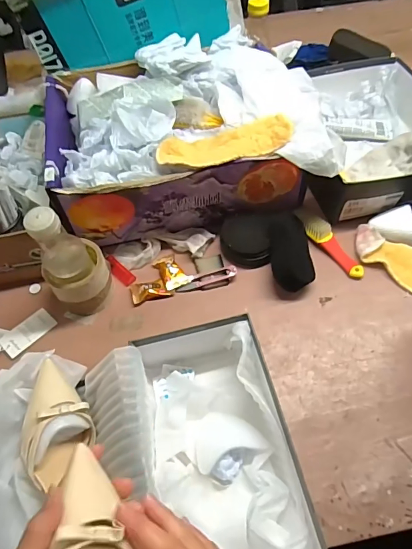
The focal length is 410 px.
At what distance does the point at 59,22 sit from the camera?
0.694 meters

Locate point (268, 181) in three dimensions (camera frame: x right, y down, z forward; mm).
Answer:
(99, -148, 660)

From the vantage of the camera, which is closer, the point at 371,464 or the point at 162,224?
the point at 371,464

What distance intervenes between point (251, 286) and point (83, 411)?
0.304 m

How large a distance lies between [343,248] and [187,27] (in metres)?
0.475

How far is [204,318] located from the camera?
2.056 feet

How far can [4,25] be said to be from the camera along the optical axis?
742mm

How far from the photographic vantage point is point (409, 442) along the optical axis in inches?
20.29

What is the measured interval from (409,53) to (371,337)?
0.725 metres

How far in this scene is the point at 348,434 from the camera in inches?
20.79

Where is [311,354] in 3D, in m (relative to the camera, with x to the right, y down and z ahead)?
(0.149, 0.114, 0.588)

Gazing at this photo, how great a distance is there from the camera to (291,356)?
0.588 meters

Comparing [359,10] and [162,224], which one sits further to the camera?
[359,10]

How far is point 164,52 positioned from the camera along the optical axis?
0.707 meters

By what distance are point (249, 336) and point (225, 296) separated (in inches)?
5.78

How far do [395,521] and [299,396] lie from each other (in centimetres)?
17.0

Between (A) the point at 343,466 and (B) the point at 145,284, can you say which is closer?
(A) the point at 343,466

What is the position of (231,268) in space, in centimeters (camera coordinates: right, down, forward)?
(4.1, -0.9, 65.6)

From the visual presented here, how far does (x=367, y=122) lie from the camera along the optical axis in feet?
2.660

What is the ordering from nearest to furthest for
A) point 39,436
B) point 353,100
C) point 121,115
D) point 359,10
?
point 39,436 → point 121,115 → point 353,100 → point 359,10

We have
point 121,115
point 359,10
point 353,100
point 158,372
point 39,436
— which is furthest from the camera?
point 359,10

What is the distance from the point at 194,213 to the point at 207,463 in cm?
38.1

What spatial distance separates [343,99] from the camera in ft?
2.705
